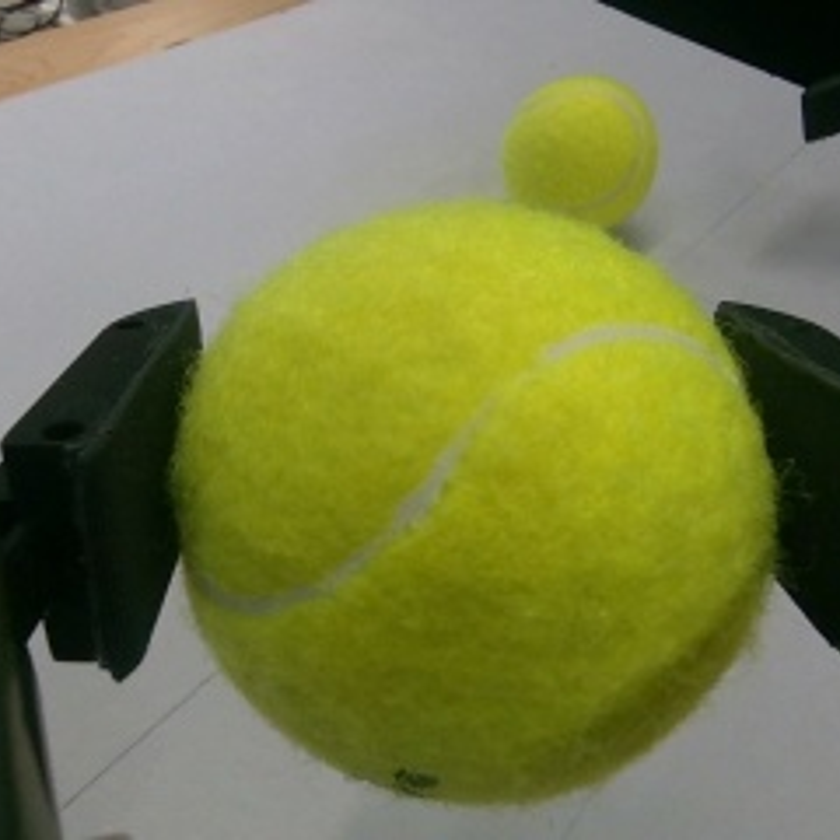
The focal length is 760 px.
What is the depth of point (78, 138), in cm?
35.8
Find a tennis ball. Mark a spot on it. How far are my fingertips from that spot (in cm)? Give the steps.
Where the fingertips would meet: pixel (438, 387), depth ≈ 10.8 cm
Tennis ball: pixel (474, 502), depth ≈ 6.9 cm
Forward = object depth − fingertip depth = 6.9 − 10.8 = -3.9 cm
Right of the fingertips ≈ 0.2 cm
Down from the fingertips ≈ 1.2 cm
Distance = √(forward² + right² + down²) = √((-3.9)² + 0.2² + 1.2²) = 4.1 cm
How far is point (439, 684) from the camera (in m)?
0.073
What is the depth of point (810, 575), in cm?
8.9
